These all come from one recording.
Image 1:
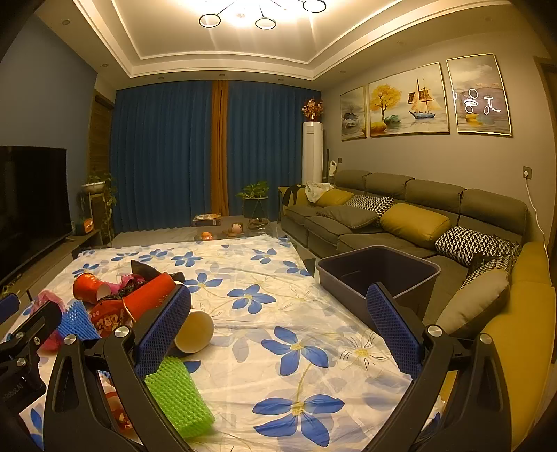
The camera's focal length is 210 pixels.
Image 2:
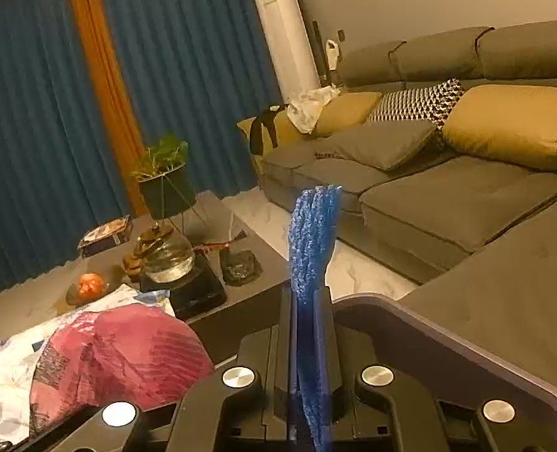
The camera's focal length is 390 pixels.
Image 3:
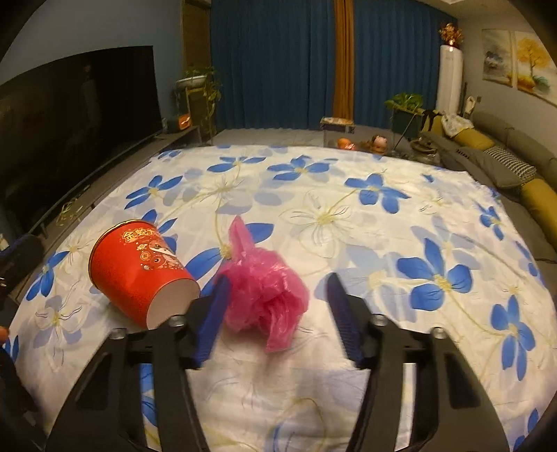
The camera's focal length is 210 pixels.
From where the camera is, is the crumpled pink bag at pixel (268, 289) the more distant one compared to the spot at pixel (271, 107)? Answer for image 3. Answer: nope
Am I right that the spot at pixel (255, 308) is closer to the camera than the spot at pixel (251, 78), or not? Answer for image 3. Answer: yep
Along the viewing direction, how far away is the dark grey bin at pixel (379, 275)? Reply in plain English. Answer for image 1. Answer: Its depth is about 0.55 meters.
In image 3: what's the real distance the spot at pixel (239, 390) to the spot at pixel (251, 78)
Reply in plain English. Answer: Around 3.25 meters, point to point.
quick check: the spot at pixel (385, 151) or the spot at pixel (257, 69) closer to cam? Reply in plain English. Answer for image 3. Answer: Closer: the spot at pixel (385, 151)
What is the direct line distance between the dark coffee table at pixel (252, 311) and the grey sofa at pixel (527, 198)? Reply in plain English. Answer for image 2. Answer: Straight line: 0.86 meters.
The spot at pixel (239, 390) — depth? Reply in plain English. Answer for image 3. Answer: Its depth is about 0.11 meters.
